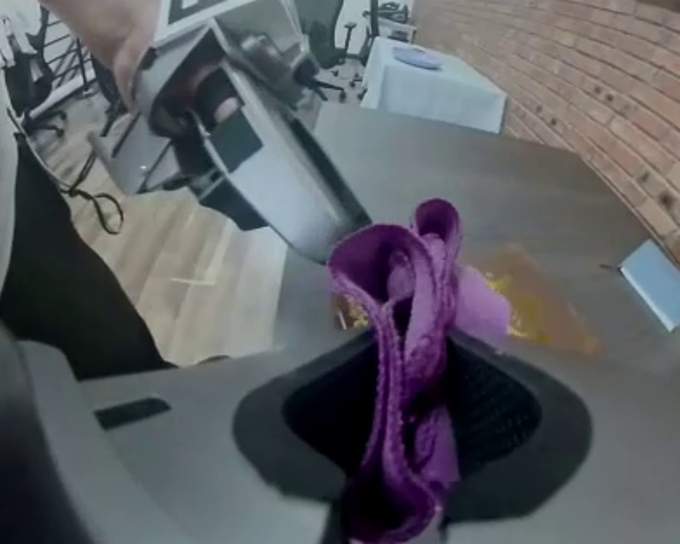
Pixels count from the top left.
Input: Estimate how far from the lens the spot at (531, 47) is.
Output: 61.1 cm
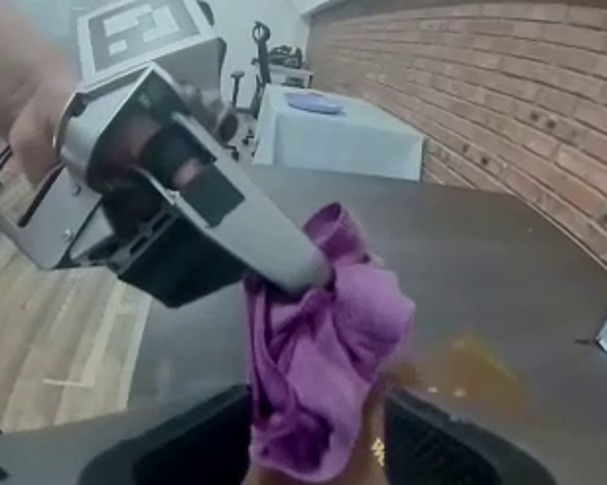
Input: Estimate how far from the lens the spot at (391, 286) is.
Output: 13.6 cm
